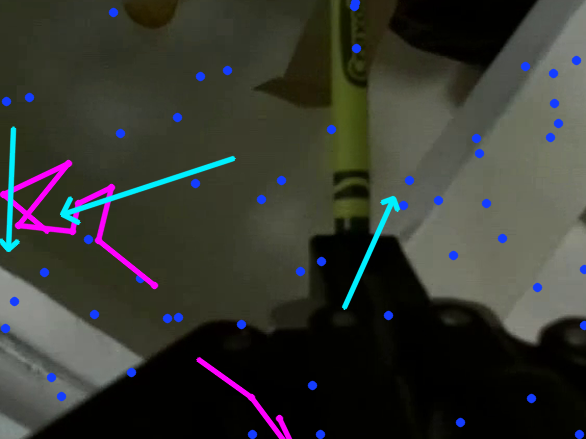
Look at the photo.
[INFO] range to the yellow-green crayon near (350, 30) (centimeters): 18
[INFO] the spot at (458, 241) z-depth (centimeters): 24
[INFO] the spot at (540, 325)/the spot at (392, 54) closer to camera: spot at (392, 54)
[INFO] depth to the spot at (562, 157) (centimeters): 25
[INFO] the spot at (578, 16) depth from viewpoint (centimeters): 24
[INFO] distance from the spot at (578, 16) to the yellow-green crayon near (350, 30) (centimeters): 10
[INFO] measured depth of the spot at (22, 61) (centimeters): 58
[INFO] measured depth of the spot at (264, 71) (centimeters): 65
